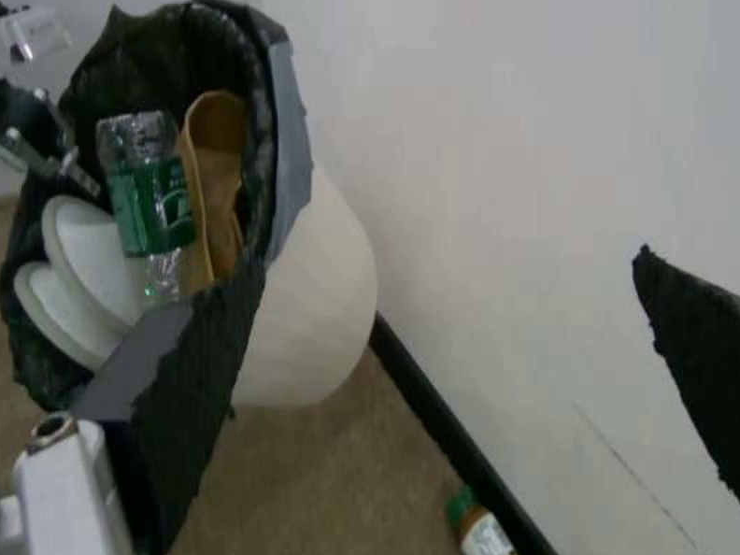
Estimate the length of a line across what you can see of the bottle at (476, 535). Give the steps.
Physical span ≈ 5.3 cm
Edges: (459, 546), (498, 522)
Span in the image = √((498 - 459)² + (546 - 522)²) = 46 px
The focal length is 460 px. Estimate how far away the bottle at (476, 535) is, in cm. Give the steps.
Depth = focal length × physical span / span in the image = 460 × 5.3 / 46 = 53.0 cm
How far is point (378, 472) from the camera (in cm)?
62.2
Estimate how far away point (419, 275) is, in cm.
64.4
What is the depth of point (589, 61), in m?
0.40
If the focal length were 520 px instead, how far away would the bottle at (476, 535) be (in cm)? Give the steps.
Depth = focal length × physical span / span in the image = 520 × 5.3 / 46 = 59.9 cm
